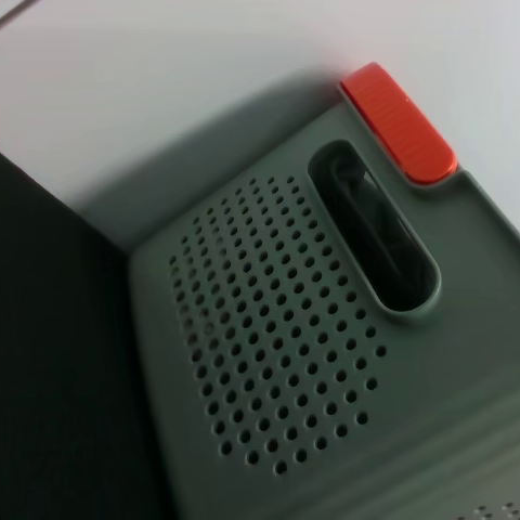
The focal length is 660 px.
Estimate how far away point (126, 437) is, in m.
0.29
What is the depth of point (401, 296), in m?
0.28
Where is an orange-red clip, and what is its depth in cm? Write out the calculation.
Pixel: (399, 121)
Edges: (381, 139), (419, 109)
Size in pixels = √((419 - 381)² + (139 - 109)²) = 48 px
Actual size ≈ 2.4 cm
Depth = focal length · actual size / size in pixels = 660 · 2.4 / 48 = 33.0 cm
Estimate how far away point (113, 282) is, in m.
0.38
